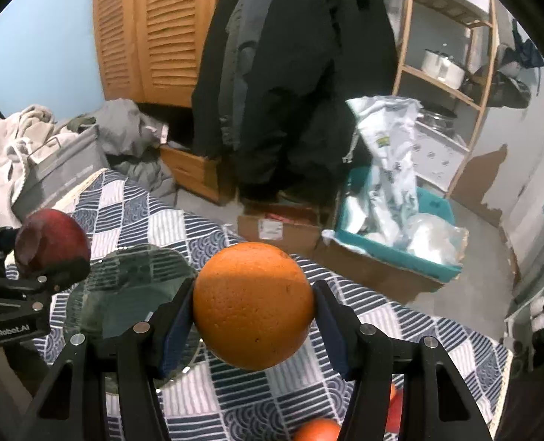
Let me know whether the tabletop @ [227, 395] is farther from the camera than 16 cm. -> Yes
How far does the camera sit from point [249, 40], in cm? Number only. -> 39.8
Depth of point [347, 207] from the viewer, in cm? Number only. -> 56.3
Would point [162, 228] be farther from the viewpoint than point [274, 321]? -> Yes
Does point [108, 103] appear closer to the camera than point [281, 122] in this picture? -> No
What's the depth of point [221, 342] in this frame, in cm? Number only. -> 8.6
